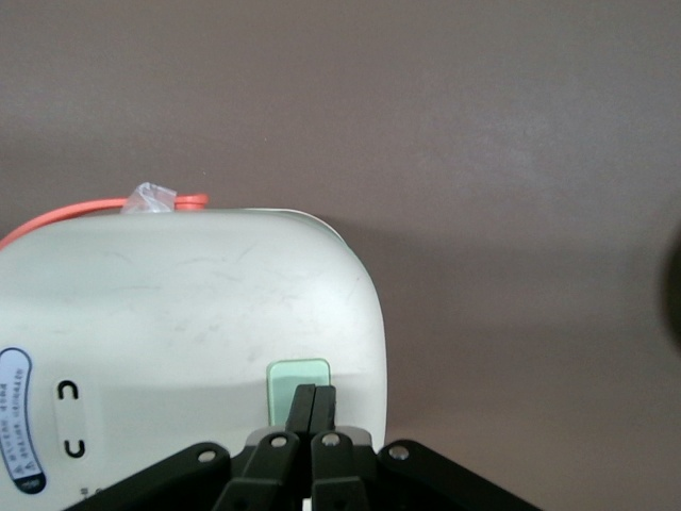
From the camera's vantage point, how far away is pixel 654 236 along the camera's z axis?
356 mm

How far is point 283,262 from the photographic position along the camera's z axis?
165 millimetres

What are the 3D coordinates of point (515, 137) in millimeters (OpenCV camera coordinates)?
(142, -99, 340)

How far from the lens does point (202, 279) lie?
6.38 inches

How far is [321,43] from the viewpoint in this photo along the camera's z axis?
32.3cm

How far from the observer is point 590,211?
0.351 meters

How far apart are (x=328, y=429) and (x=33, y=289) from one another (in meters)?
0.129

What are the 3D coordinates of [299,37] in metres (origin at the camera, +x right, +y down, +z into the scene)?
(-0.036, -0.173, 0.322)

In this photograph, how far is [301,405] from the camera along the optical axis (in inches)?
5.26

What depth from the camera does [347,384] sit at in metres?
0.173

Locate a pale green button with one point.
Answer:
(298,379)

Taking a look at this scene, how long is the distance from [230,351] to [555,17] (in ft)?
1.167

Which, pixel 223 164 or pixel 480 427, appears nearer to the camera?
pixel 223 164

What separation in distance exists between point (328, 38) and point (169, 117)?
0.141 meters

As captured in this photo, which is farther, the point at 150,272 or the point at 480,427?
the point at 480,427

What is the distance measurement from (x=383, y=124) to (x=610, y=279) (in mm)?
242

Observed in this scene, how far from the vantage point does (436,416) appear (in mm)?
372

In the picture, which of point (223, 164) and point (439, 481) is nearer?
point (439, 481)
